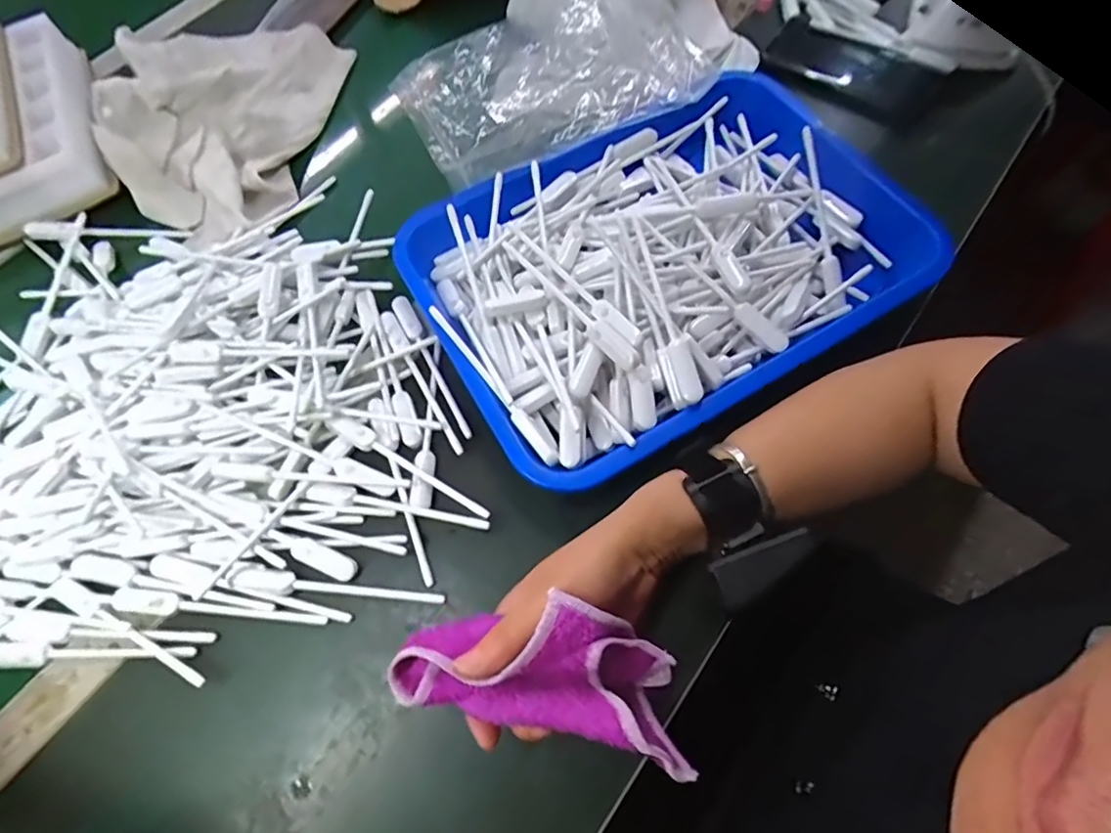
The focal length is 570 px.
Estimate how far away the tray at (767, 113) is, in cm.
44.6
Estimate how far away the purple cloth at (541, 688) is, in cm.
31.3
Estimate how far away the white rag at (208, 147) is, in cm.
57.8
